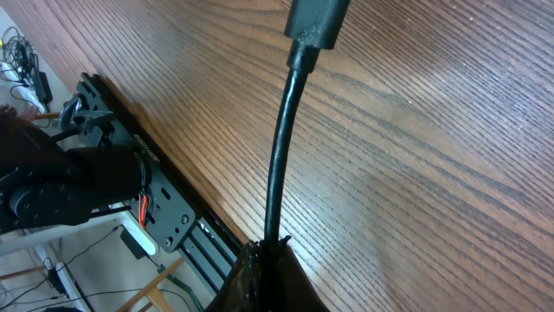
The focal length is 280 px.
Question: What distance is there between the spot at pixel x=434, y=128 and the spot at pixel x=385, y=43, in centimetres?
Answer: 7.4 centimeters.

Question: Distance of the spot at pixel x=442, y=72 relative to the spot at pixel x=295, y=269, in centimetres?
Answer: 19.2 centimeters.

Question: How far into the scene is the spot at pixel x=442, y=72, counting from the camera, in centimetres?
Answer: 19.8 centimeters.

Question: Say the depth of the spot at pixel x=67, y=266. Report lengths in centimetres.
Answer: 213.6 centimeters.

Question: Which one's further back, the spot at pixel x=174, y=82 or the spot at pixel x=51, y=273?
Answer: The spot at pixel x=51, y=273.

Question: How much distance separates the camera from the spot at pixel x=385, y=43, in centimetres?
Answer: 21.3 centimeters.

